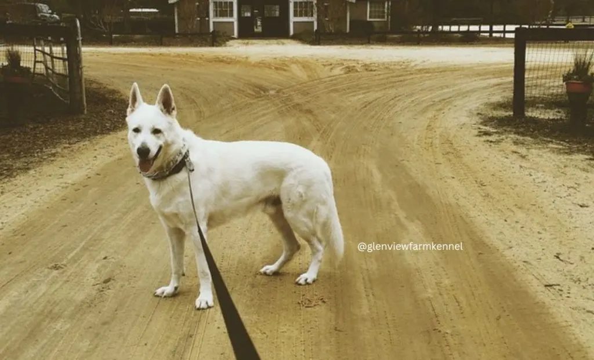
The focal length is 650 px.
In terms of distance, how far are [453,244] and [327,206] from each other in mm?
1847

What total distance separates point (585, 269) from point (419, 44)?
30.7m

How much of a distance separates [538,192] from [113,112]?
33.2 ft

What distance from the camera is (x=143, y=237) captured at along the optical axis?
7156 mm

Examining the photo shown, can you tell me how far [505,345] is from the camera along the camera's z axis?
4.72 meters

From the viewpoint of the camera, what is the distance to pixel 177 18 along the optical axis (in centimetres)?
4341

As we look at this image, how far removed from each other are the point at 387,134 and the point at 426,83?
7240mm

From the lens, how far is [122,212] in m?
8.07

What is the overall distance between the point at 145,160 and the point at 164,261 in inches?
69.4

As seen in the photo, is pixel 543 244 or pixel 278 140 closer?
pixel 543 244

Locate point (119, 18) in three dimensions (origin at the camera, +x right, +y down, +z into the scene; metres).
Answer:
(-11.90, -10.79, 43.62)

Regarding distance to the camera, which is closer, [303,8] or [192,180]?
[192,180]

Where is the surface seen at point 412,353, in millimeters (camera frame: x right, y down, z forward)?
(822, 1236, 4629)

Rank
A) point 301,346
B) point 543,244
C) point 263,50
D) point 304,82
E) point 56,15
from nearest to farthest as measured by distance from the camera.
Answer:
point 301,346
point 543,244
point 304,82
point 263,50
point 56,15

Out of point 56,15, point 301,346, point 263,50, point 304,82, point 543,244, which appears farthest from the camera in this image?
point 56,15

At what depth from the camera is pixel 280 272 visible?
616cm

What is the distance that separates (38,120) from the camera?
14.2 meters

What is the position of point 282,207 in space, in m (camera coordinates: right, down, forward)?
(-0.13, 0.25, 5.75)

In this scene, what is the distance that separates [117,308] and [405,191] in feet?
15.3

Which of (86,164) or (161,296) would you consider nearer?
(161,296)

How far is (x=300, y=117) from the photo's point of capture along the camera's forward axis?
14.1m

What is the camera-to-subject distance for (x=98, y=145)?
39.0 feet

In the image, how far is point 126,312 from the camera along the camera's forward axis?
17.5ft
